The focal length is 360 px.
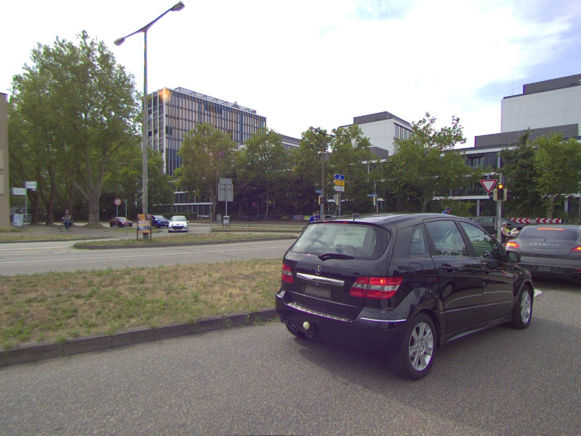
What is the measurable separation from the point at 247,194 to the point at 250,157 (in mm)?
5933

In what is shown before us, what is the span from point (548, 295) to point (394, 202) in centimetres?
4139

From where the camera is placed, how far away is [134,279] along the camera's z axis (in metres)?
6.27

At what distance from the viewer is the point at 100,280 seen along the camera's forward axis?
5949 millimetres

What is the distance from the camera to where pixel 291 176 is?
176 ft

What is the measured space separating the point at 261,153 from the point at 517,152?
3191cm

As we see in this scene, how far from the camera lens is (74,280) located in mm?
5859

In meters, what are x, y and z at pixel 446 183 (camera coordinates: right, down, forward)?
(17.87, -3.76, 42.15)

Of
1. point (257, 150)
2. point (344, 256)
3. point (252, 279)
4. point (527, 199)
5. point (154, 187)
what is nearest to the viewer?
point (344, 256)

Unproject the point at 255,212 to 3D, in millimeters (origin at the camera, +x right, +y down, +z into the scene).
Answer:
(-5848, -883, 58718)

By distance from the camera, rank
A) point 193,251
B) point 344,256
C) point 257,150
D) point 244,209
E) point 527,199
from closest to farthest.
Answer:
point 344,256 < point 193,251 < point 527,199 < point 257,150 < point 244,209

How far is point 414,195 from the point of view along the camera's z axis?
44969 mm

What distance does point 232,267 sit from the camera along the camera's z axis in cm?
790

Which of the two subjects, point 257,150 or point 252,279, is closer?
point 252,279

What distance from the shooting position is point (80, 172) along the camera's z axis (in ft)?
143

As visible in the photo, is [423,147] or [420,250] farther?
[423,147]

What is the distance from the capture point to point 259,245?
50.5 ft

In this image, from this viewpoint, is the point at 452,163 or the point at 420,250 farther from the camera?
the point at 452,163

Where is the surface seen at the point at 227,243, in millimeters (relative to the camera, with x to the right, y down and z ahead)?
(-2907, 1134, 16215)

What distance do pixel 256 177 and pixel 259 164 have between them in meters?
6.50

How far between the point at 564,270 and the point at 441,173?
36.0m

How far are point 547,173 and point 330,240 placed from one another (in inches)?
1658

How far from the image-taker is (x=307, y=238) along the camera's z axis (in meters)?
4.43
